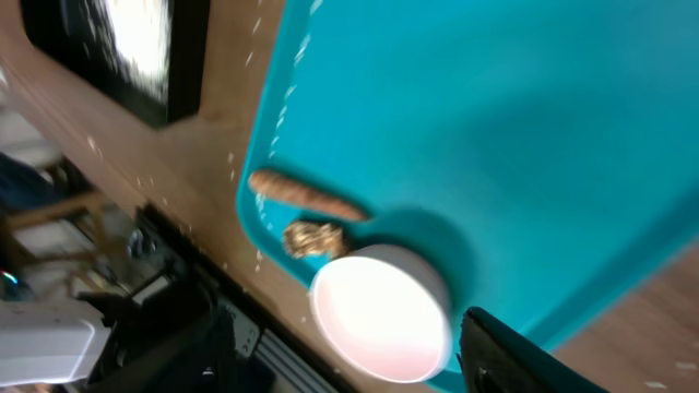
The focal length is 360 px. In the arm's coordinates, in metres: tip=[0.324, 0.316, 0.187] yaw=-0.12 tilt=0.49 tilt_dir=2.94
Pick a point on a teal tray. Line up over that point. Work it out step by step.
Teal tray: at (492, 118)
Going straight down, the gripper lands at: (474, 155)
Error right in the image ≈ 0.008 m
Error up in the image ≈ 0.027 m
Image right, in the arm's axes = (cos(yaw), sin(yaw)) = (cos(-0.12), sin(-0.12)) = (0.993, -0.120)
Image up, in the arm's axes = (-sin(yaw), cos(yaw)) = (0.120, 0.993)
Move = error right × image right + error up × image up = 0.008 × (0.993, -0.120) + 0.027 × (0.120, 0.993) = (0.011, 0.026) m
New position = tip + move = (0.324, 0.316) + (0.011, 0.026) = (0.335, 0.342) m
Length of the move = √(0.011² + 0.026²) = 0.028 m
Lined up already (within 0.02 m)? 0.028 ≥ 0.02, so no
